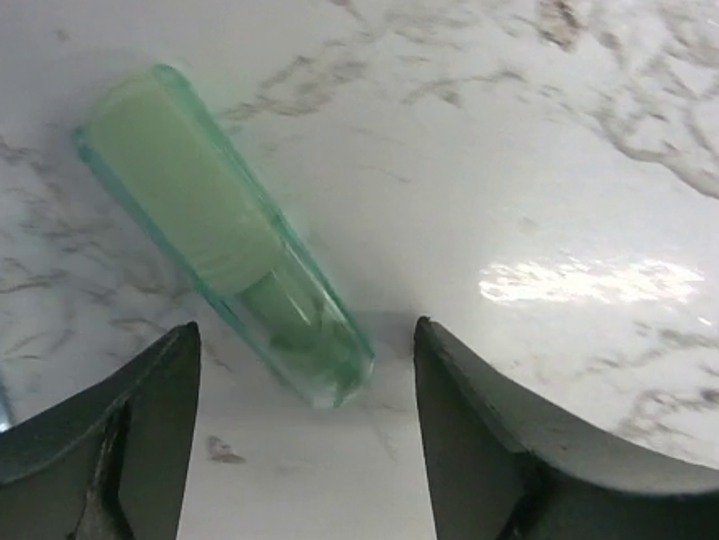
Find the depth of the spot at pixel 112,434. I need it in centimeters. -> approx. 8.5 cm
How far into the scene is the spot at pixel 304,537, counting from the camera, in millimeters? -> approx. 173 mm
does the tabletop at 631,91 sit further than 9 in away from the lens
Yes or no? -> no
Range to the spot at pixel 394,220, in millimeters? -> approx. 145 mm
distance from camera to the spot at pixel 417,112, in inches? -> approx. 5.4 in
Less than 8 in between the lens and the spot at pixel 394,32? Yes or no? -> yes
